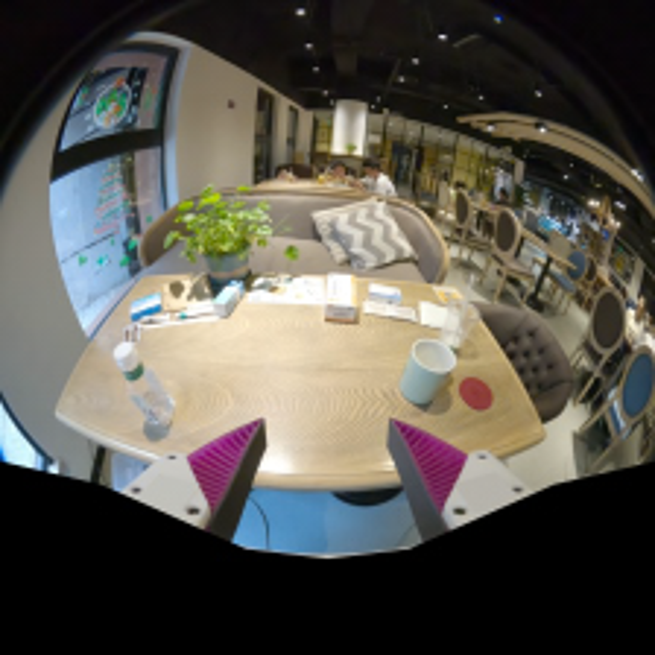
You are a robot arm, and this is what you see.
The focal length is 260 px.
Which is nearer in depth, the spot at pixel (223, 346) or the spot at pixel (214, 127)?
the spot at pixel (223, 346)

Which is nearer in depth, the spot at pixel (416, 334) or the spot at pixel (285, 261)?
the spot at pixel (416, 334)

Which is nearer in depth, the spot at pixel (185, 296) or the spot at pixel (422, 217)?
the spot at pixel (185, 296)

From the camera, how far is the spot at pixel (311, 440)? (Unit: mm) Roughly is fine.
383 millimetres

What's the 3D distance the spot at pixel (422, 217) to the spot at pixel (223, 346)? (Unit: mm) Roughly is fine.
1403 millimetres

